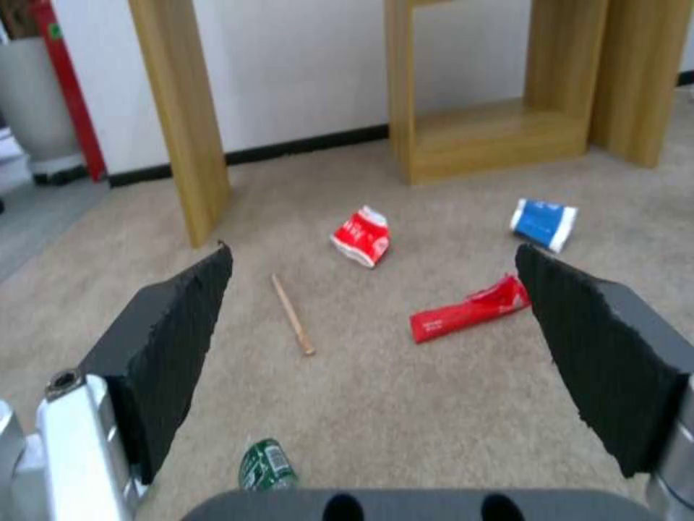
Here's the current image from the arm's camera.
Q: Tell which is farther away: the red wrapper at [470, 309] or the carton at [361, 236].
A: carton
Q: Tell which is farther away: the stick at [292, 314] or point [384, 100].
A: point [384, 100]
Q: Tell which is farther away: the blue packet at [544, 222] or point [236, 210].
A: point [236, 210]
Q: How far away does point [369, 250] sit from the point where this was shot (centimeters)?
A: 81.4
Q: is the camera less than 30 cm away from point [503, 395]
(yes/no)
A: No.
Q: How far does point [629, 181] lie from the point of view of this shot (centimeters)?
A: 95.8
